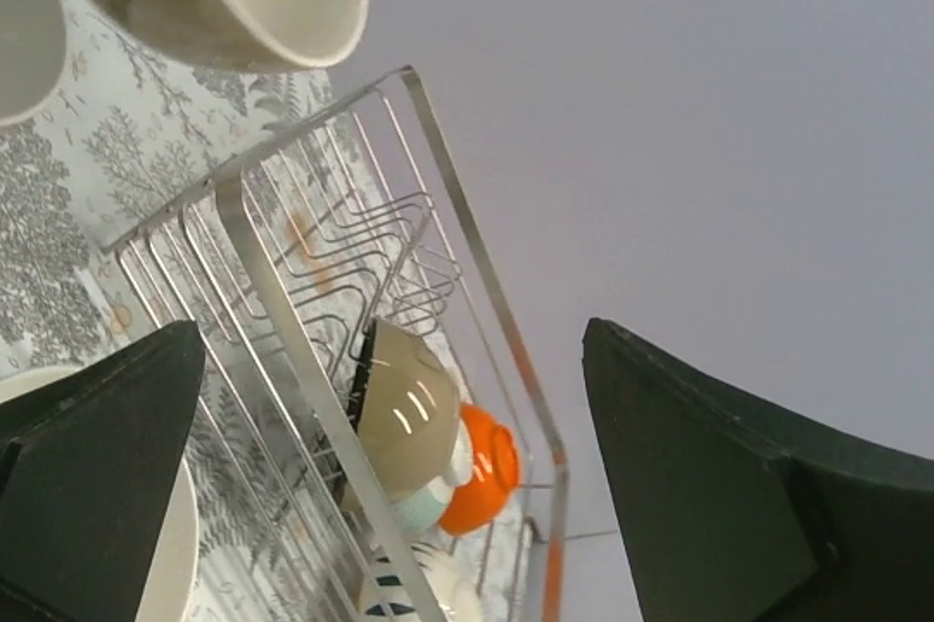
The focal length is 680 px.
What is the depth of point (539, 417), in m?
0.630
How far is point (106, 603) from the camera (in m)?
0.101
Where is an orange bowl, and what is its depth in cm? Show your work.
Pixel: (479, 500)
Edges: (473, 530), (495, 420)
Size in the image = sqrt((495 - 473)^2 + (530 - 420)^2) = 112 px
Actual size: about 9.1 cm
Distance = focal length * actual size / size in the image = 680 * 9.1 / 112 = 55.2 cm
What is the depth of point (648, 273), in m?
0.702
